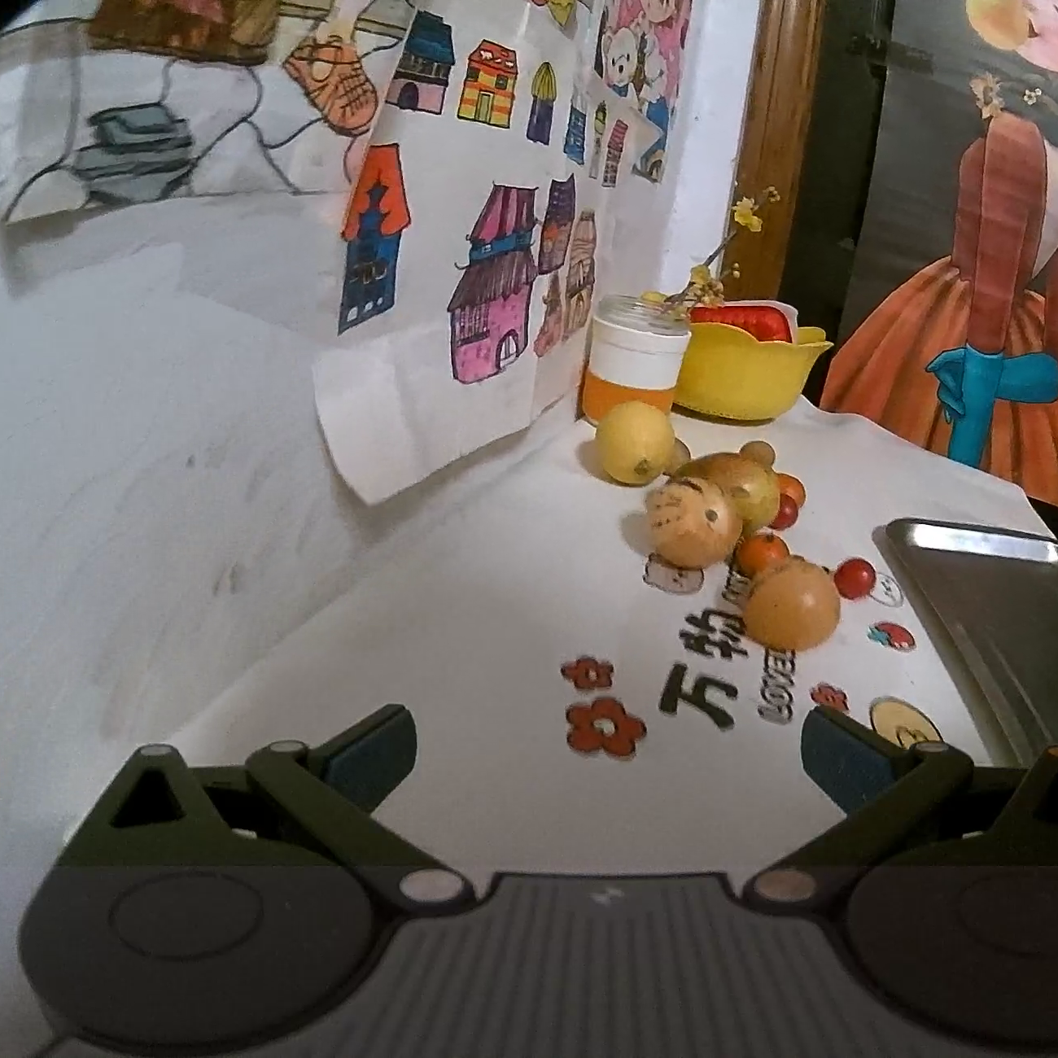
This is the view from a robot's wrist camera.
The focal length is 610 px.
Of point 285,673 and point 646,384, point 285,673 is lower.
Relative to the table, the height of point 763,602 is 20 mm.
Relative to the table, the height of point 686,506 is 37 mm.
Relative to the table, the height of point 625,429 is 39 mm.
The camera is 169 mm above the table.
